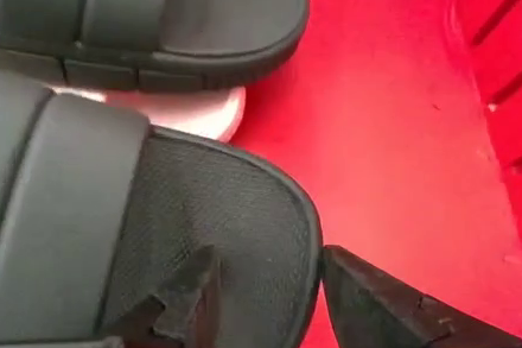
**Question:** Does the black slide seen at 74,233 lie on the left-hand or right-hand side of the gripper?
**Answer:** left

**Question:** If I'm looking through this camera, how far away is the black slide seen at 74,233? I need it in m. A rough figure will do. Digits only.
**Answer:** 0.08

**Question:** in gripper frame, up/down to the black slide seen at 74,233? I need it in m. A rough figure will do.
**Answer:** up: 0.02

